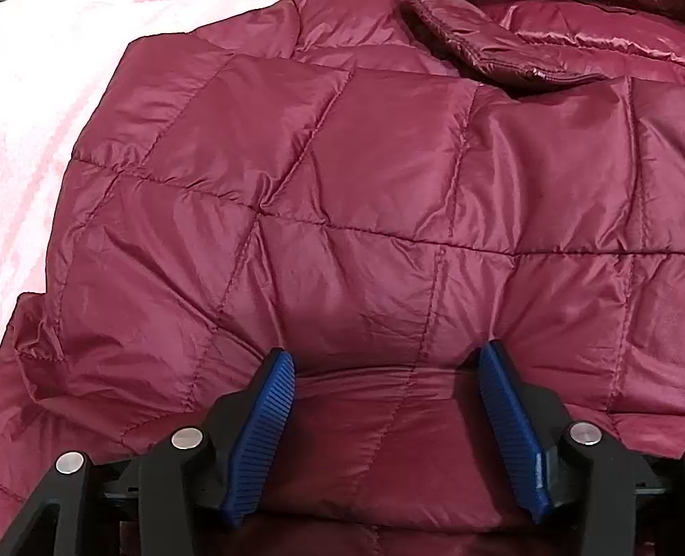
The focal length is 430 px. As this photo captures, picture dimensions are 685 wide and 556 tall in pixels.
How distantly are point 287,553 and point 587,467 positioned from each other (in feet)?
0.220

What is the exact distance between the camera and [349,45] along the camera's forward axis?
7.37 inches

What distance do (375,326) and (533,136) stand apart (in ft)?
0.260

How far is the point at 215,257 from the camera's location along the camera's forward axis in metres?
0.130

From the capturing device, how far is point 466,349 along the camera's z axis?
114mm

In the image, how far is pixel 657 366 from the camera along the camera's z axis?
8.9cm

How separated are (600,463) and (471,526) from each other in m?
0.030

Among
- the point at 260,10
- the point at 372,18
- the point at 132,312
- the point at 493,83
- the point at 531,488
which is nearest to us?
the point at 531,488

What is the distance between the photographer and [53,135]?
20.6 cm

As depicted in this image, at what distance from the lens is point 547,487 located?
0.062 m

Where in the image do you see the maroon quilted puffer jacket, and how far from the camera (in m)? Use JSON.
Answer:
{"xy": [453, 209], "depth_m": 0.125}

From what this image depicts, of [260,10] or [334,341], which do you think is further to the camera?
[260,10]

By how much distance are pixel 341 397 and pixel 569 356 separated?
0.063 metres

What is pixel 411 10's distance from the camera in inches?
7.41

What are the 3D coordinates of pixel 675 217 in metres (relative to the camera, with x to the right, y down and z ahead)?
(0.097, -0.016, 0.096)

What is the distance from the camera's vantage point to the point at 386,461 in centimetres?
9.4

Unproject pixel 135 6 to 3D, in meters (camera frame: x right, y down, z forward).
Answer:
(-0.181, -0.219, 0.271)

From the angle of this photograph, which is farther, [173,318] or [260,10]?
[260,10]
